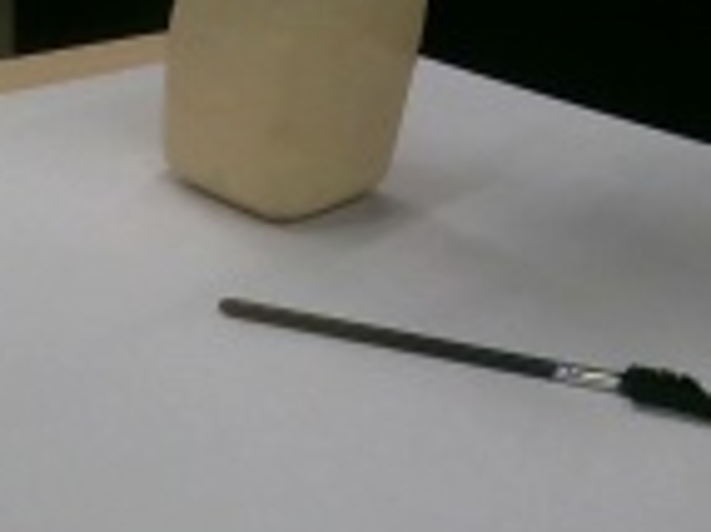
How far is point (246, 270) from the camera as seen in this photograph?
0.412 m

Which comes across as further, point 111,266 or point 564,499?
point 111,266

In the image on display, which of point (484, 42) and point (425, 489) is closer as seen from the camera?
point (425, 489)

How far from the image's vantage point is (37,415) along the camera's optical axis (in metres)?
0.301

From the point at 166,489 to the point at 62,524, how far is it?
3.2 centimetres

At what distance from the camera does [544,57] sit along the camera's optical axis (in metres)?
1.099

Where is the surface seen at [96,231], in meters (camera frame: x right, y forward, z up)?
(-0.101, 0.418, 0.014)

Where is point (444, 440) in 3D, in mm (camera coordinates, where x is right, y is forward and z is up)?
(25, 333, -52)

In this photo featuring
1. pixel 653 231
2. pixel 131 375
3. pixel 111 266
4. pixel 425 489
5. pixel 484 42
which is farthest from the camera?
pixel 484 42

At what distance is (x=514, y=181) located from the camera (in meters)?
0.549

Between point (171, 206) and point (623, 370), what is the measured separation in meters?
0.186

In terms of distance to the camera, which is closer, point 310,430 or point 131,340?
point 310,430

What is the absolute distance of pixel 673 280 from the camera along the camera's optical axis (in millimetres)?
471

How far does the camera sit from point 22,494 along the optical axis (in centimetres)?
26.8

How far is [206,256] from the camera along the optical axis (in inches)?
16.43

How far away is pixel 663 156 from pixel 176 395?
0.366m

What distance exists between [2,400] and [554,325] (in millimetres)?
205

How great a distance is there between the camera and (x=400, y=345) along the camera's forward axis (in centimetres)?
37.8

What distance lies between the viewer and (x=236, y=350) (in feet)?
1.172

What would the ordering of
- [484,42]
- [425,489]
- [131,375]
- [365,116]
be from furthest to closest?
[484,42], [365,116], [131,375], [425,489]

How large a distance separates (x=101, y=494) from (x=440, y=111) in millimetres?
396

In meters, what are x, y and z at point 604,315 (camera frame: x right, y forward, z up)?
(0.089, 0.432, -0.020)
